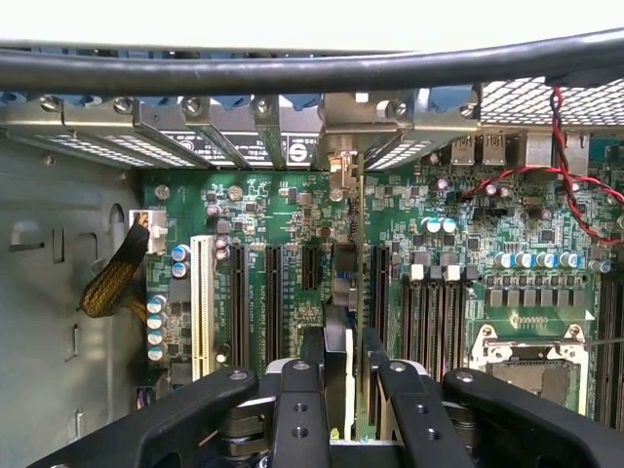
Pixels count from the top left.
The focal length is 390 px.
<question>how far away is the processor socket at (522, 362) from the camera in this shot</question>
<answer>232 mm</answer>
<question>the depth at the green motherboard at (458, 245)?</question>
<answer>229 mm</answer>
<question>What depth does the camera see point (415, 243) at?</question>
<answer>228 mm</answer>
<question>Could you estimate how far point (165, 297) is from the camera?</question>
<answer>223 mm</answer>
